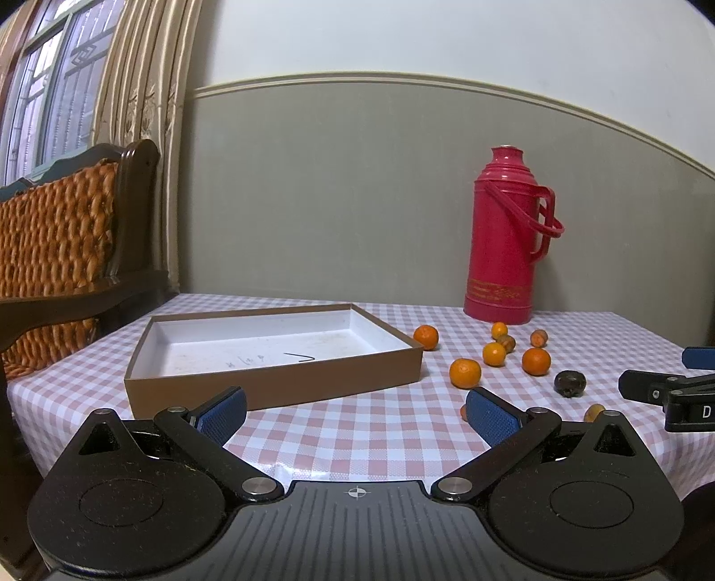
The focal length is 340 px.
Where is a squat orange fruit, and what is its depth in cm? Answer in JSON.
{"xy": [465, 372], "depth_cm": 37.0}
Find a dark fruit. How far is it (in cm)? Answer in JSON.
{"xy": [569, 384], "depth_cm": 33.5}
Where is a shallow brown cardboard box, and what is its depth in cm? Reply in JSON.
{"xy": [294, 384], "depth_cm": 32.6}
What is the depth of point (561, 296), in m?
0.764
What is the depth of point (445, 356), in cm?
47.5
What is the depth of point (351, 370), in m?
0.351
